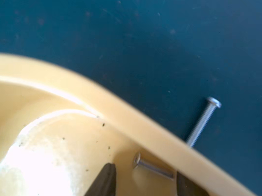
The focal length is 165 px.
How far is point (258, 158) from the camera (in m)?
0.117
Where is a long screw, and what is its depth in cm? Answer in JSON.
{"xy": [205, 120], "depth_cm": 11.3}
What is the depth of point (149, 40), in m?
0.111
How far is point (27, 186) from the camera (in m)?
0.093
